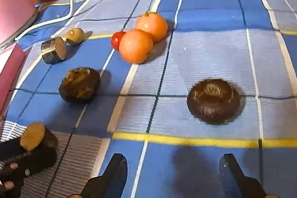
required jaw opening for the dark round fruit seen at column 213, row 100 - 0.044 meters
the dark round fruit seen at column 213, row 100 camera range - 0.167 meters
